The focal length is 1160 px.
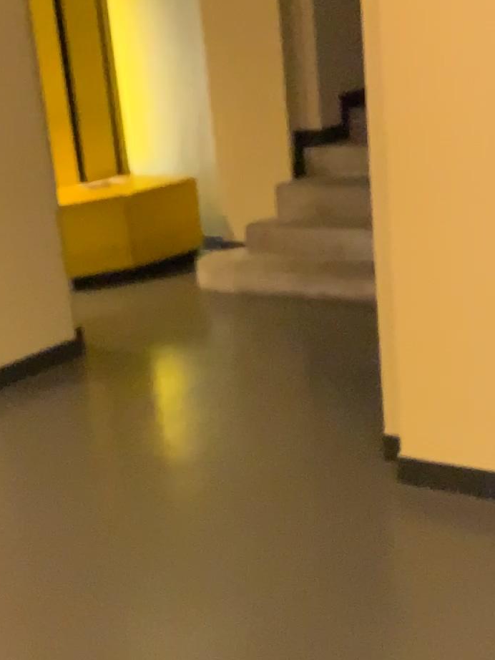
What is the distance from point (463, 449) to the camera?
336cm

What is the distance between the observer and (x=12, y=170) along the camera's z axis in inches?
188

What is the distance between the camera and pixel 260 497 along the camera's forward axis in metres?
3.50

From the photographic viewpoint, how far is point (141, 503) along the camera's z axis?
11.6ft

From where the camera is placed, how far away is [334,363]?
477cm

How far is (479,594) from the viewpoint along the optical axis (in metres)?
2.81

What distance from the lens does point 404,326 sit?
3413 mm

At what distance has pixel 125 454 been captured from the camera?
3959 millimetres
